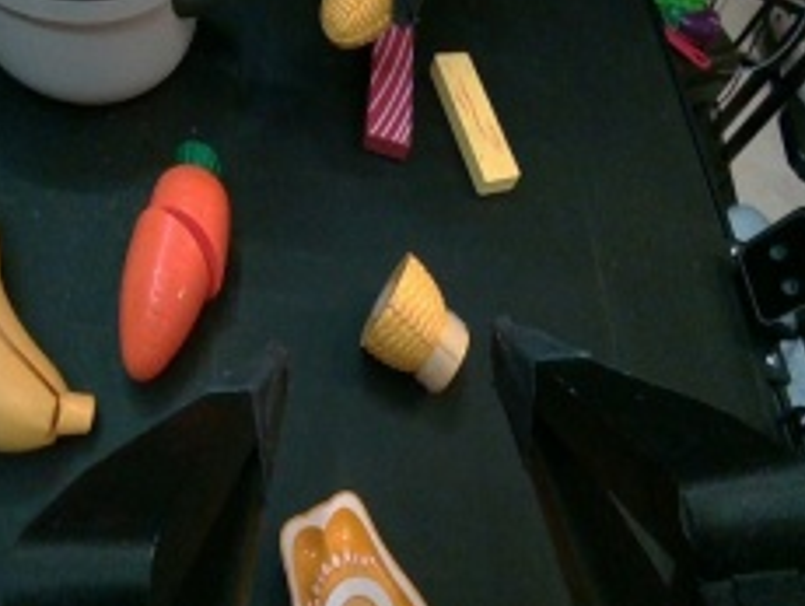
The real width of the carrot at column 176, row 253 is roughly 4 cm.
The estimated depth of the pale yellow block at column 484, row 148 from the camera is 31 cm.
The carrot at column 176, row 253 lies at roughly 21 cm from the camera.
